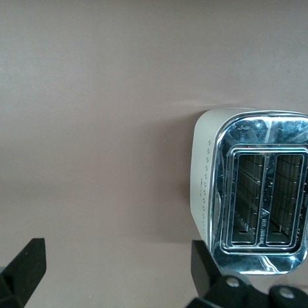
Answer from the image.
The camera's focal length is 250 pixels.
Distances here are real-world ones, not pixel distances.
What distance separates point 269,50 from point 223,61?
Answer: I'd say 0.091 meters.
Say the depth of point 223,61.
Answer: That's 0.492 meters.
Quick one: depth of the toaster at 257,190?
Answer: The camera is 0.369 meters from the toaster at 257,190.
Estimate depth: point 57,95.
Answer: 0.491 meters or so.
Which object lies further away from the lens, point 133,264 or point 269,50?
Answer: I'd go with point 133,264.
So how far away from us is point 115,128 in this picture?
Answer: About 0.510 meters.
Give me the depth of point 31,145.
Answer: Close to 0.510 meters.
